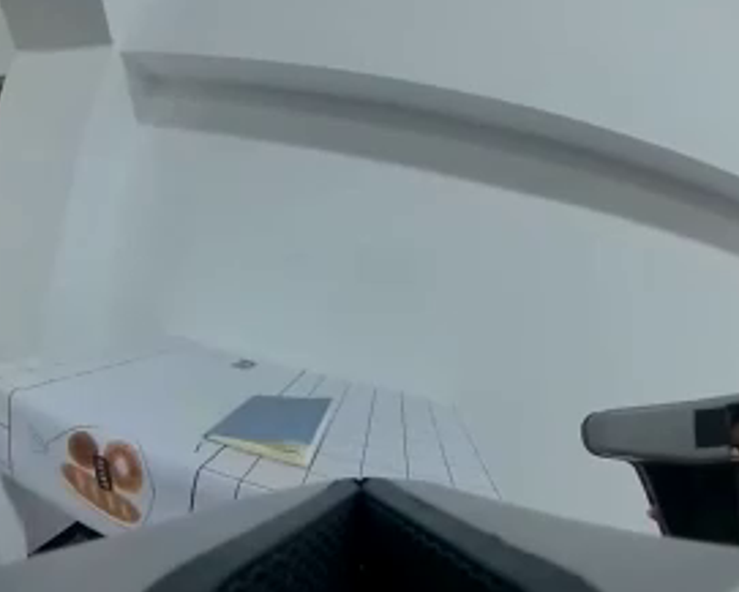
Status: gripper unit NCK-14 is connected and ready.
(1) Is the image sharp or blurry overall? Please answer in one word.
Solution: Blurry
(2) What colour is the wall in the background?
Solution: The wall is white, with a slightly greyish tint.
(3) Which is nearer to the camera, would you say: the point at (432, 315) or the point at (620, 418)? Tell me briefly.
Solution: I'd say the point at (620, 418).
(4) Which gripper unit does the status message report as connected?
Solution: Unit NCK-14
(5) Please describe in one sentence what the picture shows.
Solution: The picture shows a blue-grey notebook lying on a white surface with dark lines and a printed image of bread, in front of a pale wall, with parts of dark and grey equipment visible at the bottom and right.
